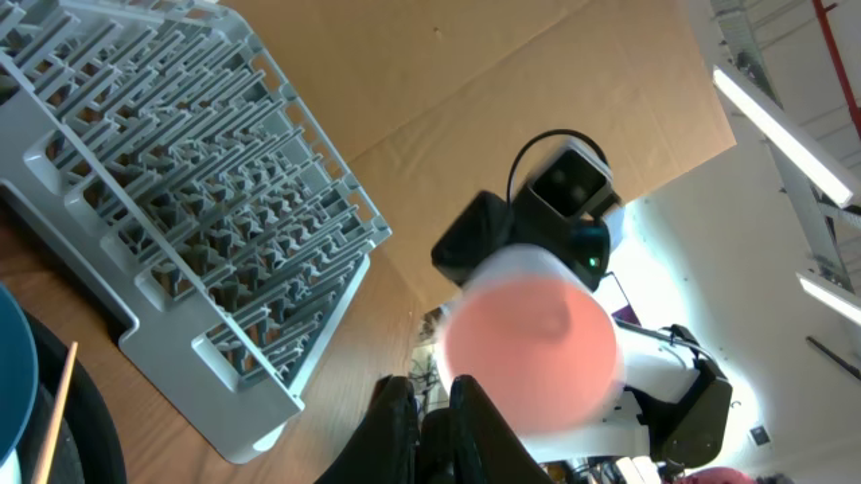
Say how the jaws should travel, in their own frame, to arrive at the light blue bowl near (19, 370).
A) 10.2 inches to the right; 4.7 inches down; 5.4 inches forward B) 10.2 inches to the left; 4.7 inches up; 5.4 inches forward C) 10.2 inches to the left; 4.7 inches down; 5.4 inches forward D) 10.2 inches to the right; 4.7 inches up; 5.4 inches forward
C) 10.2 inches to the left; 4.7 inches down; 5.4 inches forward
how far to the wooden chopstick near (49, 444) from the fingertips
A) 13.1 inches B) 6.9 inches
A) 13.1 inches
